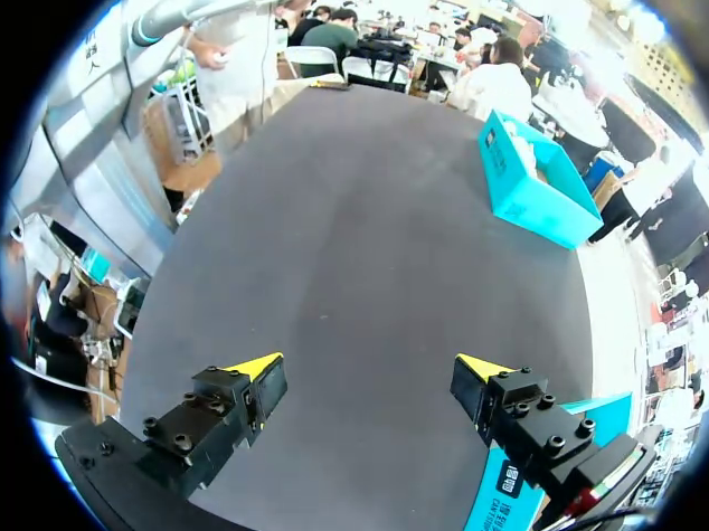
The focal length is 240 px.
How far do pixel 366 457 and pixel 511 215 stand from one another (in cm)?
54.8

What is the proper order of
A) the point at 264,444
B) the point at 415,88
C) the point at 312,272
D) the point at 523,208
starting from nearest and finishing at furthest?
the point at 264,444 → the point at 312,272 → the point at 523,208 → the point at 415,88

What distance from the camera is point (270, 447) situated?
236 millimetres

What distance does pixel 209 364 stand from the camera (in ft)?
0.919

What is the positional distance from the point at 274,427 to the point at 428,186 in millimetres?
531

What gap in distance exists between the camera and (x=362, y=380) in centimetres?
29.4

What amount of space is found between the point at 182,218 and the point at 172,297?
2.368 ft

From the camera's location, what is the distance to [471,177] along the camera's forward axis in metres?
0.518

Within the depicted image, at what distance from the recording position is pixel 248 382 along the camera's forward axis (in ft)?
0.252

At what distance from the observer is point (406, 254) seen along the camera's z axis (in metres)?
0.392

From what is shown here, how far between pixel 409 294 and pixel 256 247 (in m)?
0.264

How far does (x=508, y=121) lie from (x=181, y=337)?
3.193ft

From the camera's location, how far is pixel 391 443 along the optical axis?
0.253 meters

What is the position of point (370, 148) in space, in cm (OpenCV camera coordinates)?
(3.6, -28.8, 52.7)

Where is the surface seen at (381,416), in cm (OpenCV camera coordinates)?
(3.4, 20.5, 27.1)

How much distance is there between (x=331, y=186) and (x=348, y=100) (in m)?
0.463

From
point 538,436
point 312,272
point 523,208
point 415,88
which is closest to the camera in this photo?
point 538,436

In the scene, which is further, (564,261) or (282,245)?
(564,261)

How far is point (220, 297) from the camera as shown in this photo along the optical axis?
1.083 ft

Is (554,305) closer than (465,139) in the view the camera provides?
Yes

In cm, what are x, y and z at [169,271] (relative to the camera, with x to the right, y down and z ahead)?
(-34.8, 0.7, 34.1)

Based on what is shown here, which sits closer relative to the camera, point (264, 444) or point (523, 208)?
point (264, 444)

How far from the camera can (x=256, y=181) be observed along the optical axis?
0.449 meters
